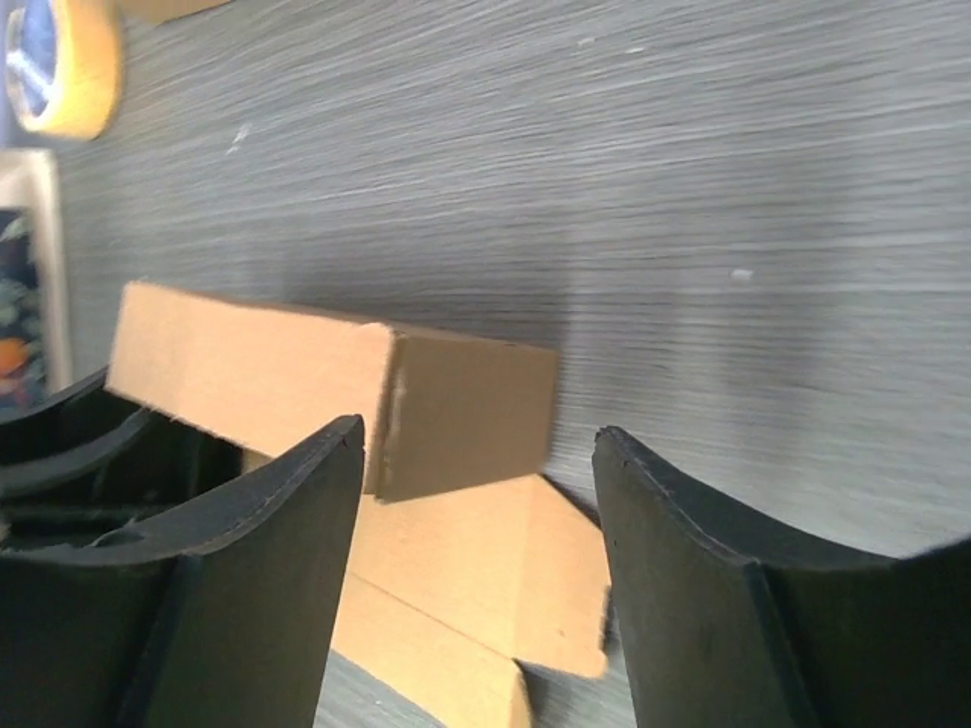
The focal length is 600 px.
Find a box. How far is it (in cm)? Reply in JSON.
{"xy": [457, 408], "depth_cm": 19.3}
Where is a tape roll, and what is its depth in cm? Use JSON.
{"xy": [62, 41], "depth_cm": 41.4}
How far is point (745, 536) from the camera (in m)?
0.079
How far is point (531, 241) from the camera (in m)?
0.245
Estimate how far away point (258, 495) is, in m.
0.094
